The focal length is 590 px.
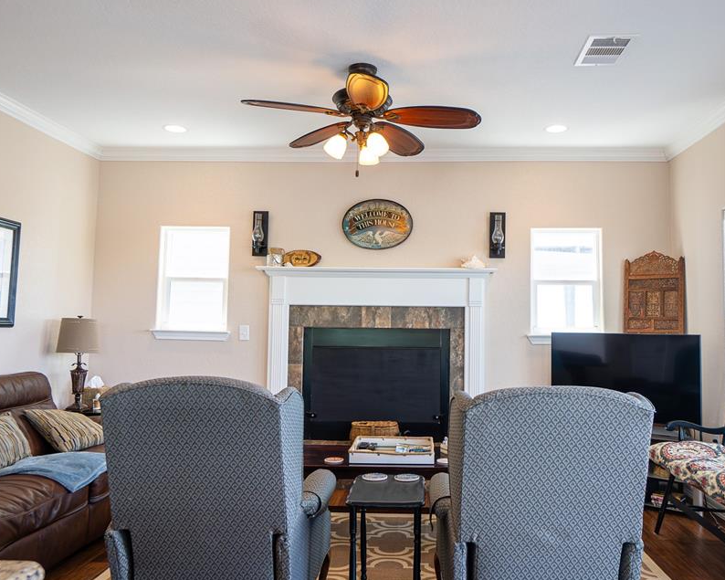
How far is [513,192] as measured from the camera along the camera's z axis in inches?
198

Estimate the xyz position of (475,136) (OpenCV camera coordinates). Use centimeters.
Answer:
(90, -122, 466)

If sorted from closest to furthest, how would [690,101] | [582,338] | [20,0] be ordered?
[20,0]
[690,101]
[582,338]

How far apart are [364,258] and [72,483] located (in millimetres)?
2789

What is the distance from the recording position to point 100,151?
527 cm

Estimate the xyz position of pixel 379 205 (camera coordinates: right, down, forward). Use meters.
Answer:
(0.15, -0.73, 5.05)

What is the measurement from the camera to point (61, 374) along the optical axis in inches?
190

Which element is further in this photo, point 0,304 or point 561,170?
point 561,170

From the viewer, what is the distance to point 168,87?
12.6 feet

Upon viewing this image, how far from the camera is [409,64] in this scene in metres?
3.36

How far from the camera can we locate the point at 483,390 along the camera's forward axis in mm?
4842

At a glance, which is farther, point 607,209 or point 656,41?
point 607,209

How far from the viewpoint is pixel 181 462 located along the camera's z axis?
6.62ft

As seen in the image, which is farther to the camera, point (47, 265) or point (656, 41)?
point (47, 265)

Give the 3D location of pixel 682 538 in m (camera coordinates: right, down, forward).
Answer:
(1.96, 1.52, 3.52)

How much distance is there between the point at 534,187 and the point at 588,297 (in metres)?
1.05

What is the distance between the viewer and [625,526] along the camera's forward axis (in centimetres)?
196

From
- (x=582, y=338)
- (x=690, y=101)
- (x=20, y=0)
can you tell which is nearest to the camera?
(x=20, y=0)

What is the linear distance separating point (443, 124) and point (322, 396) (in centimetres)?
267

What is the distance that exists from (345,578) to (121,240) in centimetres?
363

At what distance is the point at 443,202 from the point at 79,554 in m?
3.62

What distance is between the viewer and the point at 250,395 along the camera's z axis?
1.94 m

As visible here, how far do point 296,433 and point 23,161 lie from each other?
3.43 m
